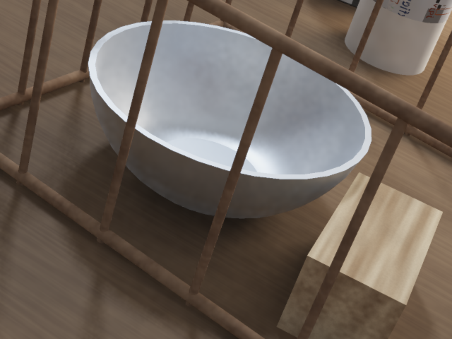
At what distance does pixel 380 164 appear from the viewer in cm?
26.9

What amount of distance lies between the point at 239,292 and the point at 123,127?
0.083 meters

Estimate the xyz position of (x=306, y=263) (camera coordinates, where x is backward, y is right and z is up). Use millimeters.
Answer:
(-324, 30, -35)

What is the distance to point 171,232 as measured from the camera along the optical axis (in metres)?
0.374

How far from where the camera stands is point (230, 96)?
1.474 ft

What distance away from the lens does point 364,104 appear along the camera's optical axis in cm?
52.0

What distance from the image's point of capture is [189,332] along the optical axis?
327 mm

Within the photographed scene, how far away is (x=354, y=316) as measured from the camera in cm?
32.6

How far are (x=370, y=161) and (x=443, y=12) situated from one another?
0.487 feet

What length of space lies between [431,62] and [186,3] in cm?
18.2

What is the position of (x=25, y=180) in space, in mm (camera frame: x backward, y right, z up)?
(-366, -86, -5)

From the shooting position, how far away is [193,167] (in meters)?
0.338

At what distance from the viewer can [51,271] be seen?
333 mm

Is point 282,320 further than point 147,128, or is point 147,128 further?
point 147,128

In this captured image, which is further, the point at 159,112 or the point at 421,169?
the point at 421,169

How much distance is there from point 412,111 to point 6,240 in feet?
0.564

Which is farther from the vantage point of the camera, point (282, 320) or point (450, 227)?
point (450, 227)

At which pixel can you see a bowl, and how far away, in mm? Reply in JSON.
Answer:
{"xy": [214, 116], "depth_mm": 446}
